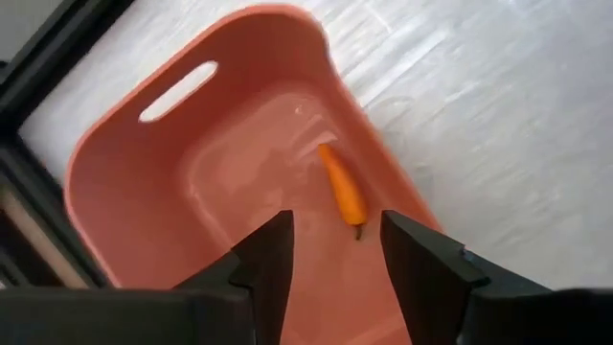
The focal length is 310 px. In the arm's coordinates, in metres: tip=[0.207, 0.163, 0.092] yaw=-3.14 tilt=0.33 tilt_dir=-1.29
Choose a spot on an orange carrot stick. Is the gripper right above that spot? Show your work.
Orange carrot stick: at (350, 199)
Spot straight below the gripper: (338, 202)
Offset right in the picture ≈ 0.007 m
Offset up in the picture ≈ 0.002 m
Picture right, in the arm's axes = (cos(yaw), sin(yaw)) = (cos(-3.14), sin(-3.14)) = (-1.000, -0.002)
Picture up, in the arm's axes = (-sin(yaw), cos(yaw)) = (0.002, -1.000)
Move = offset right × picture right + offset up × picture up = 0.007 × (-1.000, -0.002) + 0.002 × (0.002, -1.000) = (-0.007, -0.002) m
New position = tip + move = (0.207, 0.163) + (-0.007, -0.002) = (0.200, 0.161) m
Length of the move = √((-0.007)² + (-0.002)²) = 0.007 m
Lined up (within 0.02 m)? 0.007 < 0.02, so yes
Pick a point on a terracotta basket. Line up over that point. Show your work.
Terracotta basket: at (182, 178)
Spot straight below the gripper: (338, 202)
Offset right in the picture ≈ -0.108 m
Offset up in the picture ≈ 0.014 m
Picture right, in the arm's axes = (cos(yaw), sin(yaw)) = (cos(-3.14), sin(-3.14)) = (-1.000, -0.002)
Picture up, in the arm's axes = (-sin(yaw), cos(yaw)) = (0.002, -1.000)
Move = offset right × picture right + offset up × picture up = -0.108 × (-1.000, -0.002) + 0.014 × (0.002, -1.000) = (0.108, -0.014) m
New position = tip + move = (0.207, 0.163) + (0.108, -0.014) = (0.315, 0.149) m
Length of the move = √(0.108² + (-0.014)²) = 0.109 m
Lined up already (within 0.02 m)? 0.109 ≥ 0.02, so no
